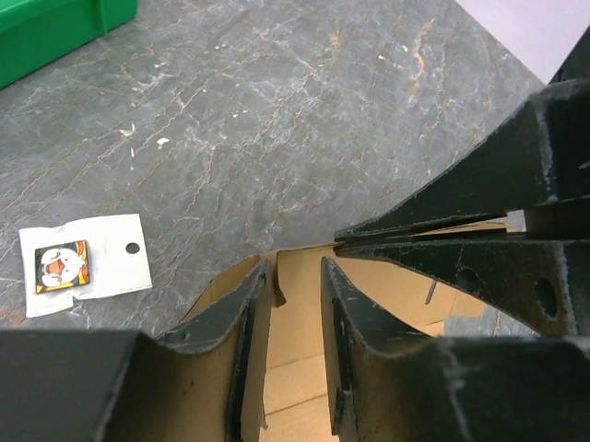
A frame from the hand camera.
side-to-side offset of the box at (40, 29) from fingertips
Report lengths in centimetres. Left: 16.4 centimetres.
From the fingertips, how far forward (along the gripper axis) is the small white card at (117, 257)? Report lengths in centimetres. ~4.1 centimetres.
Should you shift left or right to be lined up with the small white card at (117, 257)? Left.
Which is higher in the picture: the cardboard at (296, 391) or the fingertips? The fingertips.
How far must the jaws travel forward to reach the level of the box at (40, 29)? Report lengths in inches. ~6.4 inches.
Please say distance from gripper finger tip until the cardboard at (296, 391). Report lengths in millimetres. ~109 millimetres.
